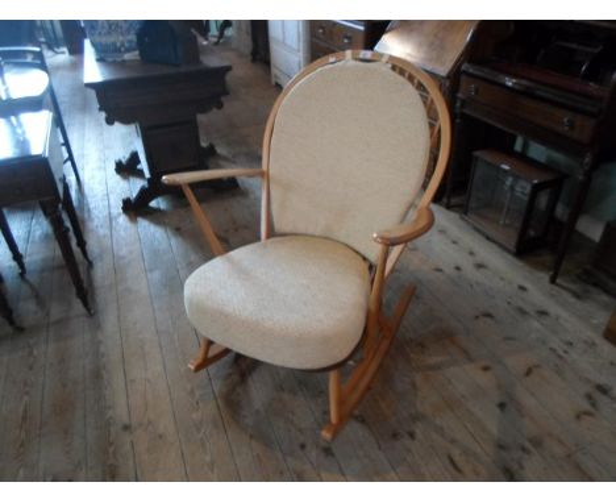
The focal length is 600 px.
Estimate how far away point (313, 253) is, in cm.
174.3
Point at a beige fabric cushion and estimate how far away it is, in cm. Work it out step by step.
Location: (346, 153)
Endpoints: (320, 235), (381, 63)
Size in the image = √((381 - 320)² + (235 - 63)²) = 182 px
Physical size ≈ 52.4 cm
Depth = focal length × physical size / size in the image = 600 × 52.4 / 182 = 172.7 cm
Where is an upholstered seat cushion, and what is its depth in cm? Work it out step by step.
Location: (283, 300)
Endpoints: (184, 299), (367, 302)
Size in the image = √((367 - 184)² + (302 - 299)²) = 183 px
Physical size ≈ 47.8 cm
Depth = focal length × physical size / size in the image = 600 × 47.8 / 183 = 156.7 cm
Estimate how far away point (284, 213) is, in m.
1.864
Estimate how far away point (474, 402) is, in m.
1.742
